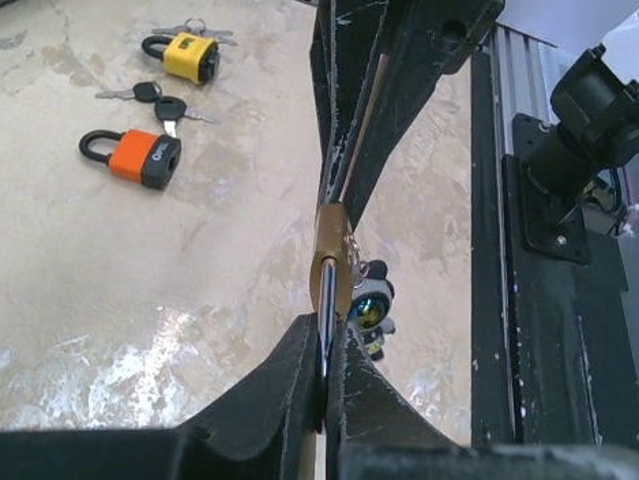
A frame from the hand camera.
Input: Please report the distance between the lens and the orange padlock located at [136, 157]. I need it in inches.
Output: 16.2
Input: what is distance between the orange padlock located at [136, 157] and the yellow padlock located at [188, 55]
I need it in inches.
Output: 5.0
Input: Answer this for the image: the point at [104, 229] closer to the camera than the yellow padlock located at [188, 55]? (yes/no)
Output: Yes.
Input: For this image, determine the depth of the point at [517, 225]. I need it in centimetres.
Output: 50.3
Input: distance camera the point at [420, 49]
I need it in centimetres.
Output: 15.6
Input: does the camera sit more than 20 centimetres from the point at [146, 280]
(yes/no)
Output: Yes.
